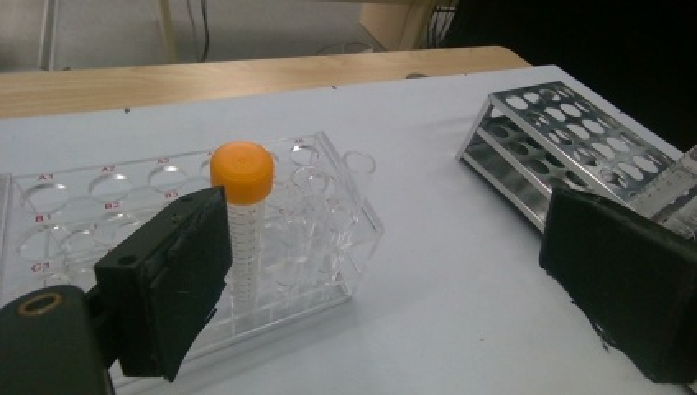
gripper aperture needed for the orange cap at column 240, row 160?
2.0 cm
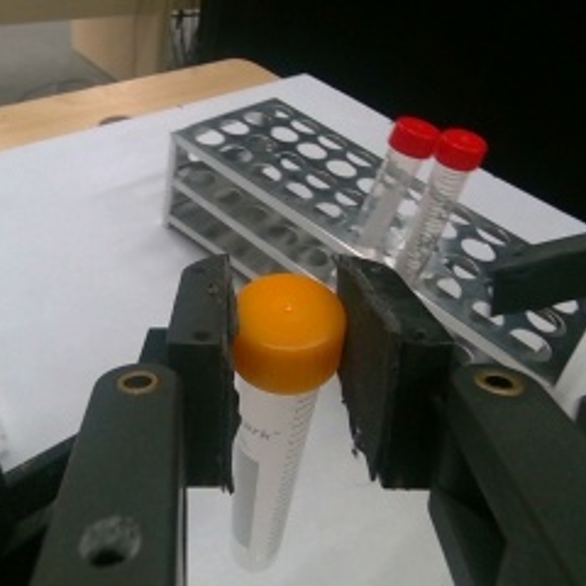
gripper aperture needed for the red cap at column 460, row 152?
2.0 cm
